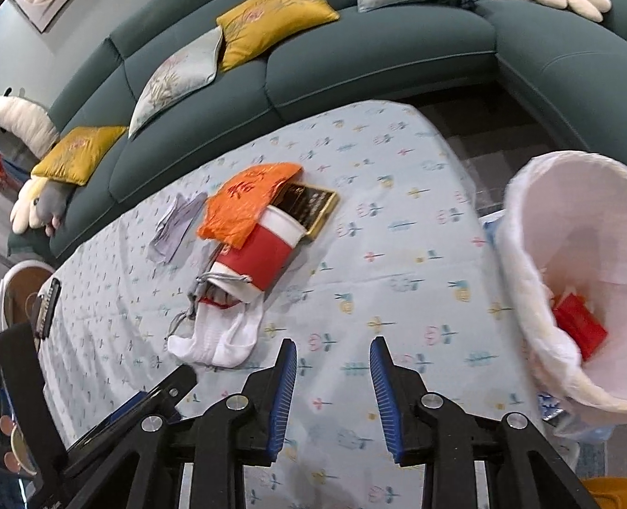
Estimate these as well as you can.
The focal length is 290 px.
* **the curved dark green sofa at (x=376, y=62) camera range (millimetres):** 629
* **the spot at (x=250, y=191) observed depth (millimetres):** 269
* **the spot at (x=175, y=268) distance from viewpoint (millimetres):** 355
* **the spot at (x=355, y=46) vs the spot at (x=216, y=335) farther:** spot at (x=355, y=46)
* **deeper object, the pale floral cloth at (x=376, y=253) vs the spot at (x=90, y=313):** spot at (x=90, y=313)
